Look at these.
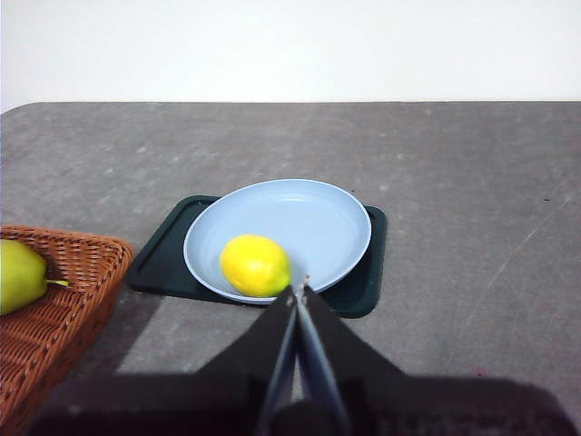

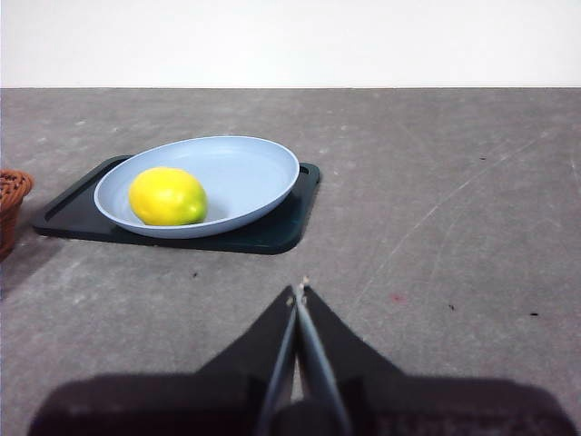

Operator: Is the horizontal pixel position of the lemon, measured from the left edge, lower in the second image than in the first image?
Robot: yes
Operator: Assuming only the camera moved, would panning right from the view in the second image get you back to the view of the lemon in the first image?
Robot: no
